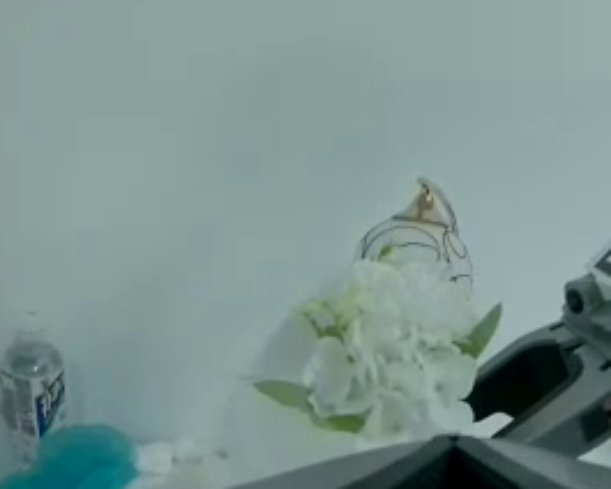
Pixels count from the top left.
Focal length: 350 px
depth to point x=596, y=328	156 millimetres.
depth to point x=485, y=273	473 millimetres.
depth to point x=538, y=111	475 millimetres.
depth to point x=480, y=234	475 millimetres.
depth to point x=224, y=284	481 millimetres.
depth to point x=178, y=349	478 millimetres.
